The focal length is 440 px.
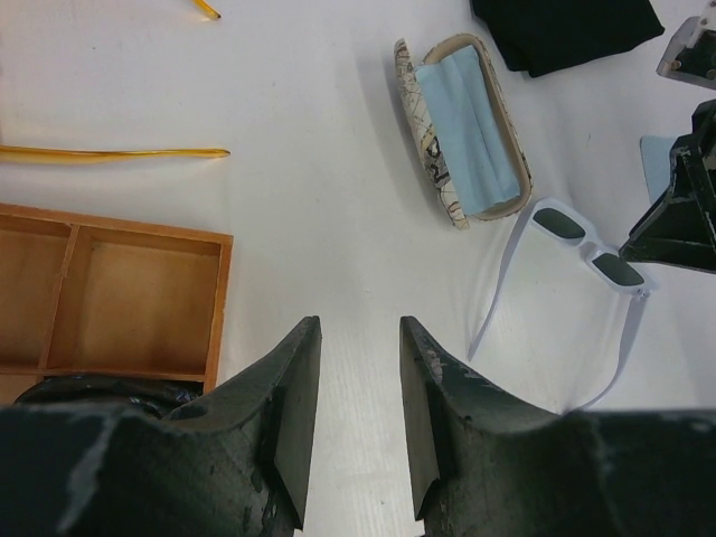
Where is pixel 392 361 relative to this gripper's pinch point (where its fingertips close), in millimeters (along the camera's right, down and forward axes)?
(24, 55, 193)

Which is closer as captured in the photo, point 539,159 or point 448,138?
point 448,138

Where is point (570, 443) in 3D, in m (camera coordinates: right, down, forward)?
(0.016, 0.014, 0.034)

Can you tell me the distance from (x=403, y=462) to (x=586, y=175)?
332 mm

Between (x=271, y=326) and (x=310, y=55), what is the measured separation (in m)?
0.225

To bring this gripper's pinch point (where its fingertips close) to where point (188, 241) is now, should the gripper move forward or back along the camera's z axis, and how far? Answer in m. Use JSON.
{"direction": "forward", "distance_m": 0.118}

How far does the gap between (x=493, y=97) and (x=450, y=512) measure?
0.352 metres

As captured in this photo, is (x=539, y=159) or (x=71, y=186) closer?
(x=71, y=186)

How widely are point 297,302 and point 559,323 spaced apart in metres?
0.245

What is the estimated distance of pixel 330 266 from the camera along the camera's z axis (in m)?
0.338

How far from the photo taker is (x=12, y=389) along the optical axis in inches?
9.94

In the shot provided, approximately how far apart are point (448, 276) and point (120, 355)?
251mm

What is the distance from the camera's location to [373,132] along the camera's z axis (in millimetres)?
369

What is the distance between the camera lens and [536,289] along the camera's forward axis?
1.309 feet

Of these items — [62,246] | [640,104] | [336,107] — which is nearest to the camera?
[62,246]

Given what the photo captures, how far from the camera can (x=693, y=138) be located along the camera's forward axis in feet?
0.894

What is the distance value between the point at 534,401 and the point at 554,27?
0.361 m

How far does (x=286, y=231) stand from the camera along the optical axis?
331 mm

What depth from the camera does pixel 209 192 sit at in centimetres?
31.7

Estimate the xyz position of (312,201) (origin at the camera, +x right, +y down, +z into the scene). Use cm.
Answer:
(-4.1, -5.1, 34.2)

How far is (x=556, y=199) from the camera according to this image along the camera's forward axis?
422mm

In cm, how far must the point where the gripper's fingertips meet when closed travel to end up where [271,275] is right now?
18.6

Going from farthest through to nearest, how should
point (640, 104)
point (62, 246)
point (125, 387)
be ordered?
point (640, 104) > point (62, 246) > point (125, 387)

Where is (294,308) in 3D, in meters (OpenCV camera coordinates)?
(-0.052, 0.030, 0.324)

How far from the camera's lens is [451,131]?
374 mm

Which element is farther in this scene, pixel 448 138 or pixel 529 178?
pixel 448 138

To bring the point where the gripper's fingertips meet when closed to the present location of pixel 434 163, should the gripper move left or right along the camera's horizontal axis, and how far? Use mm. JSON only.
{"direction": "right", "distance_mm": 55}
